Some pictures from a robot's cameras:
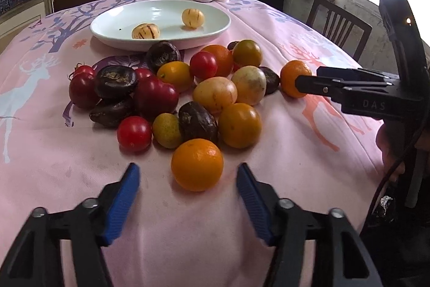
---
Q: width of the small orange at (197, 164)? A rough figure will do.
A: 35 millimetres
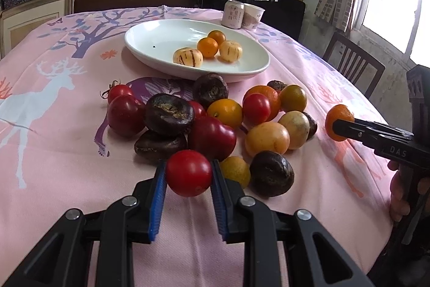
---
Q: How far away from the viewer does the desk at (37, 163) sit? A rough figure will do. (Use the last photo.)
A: 129 millimetres
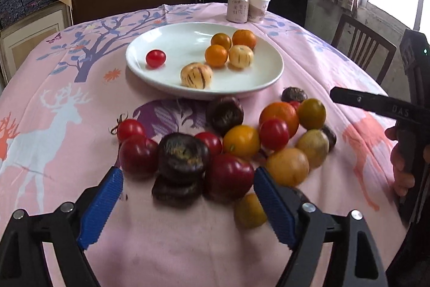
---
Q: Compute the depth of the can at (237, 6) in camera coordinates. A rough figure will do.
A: 463 millimetres
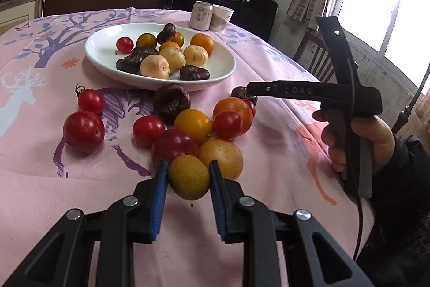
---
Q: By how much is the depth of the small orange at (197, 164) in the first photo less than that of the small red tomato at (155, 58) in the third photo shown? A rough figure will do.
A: 156 millimetres
